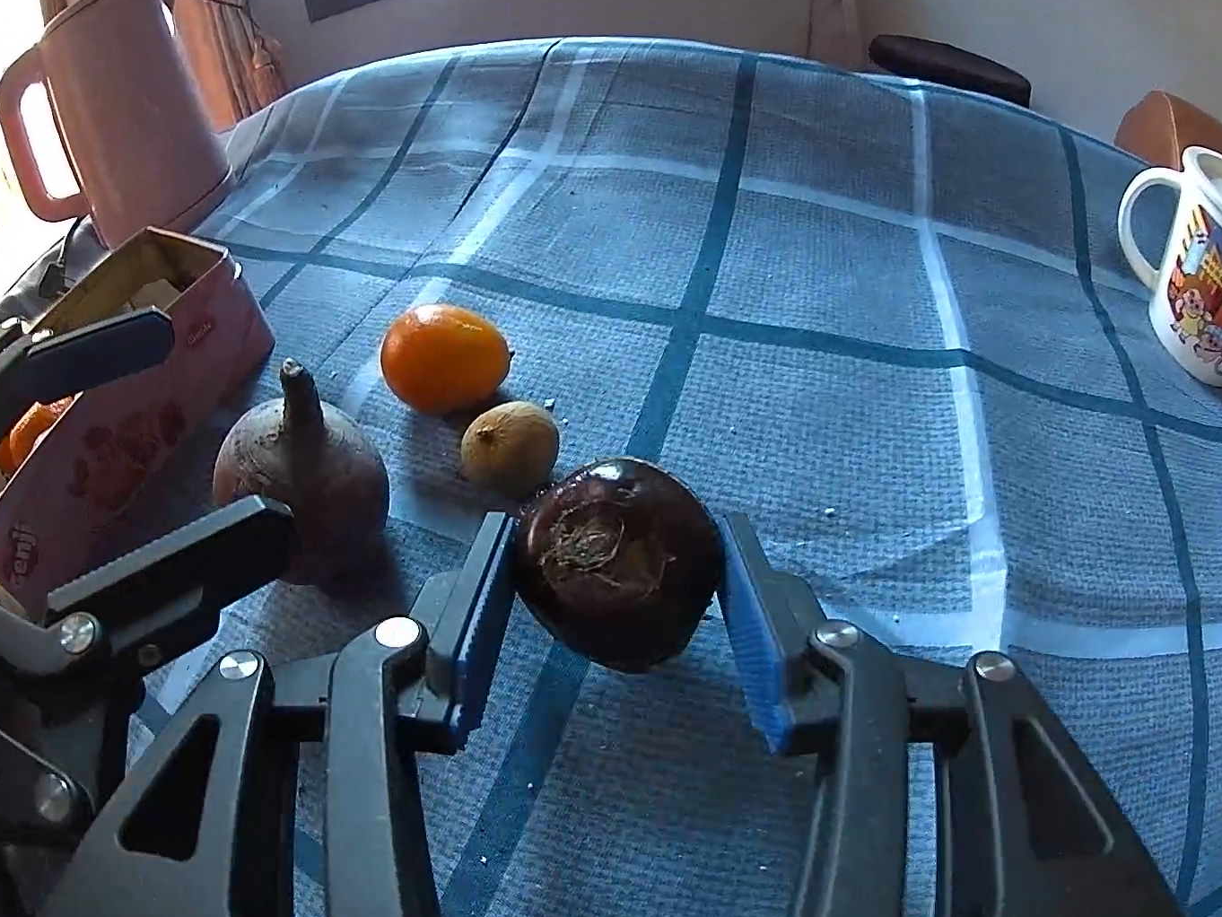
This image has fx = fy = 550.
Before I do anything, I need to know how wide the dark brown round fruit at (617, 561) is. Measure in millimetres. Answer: Maybe 42 mm.
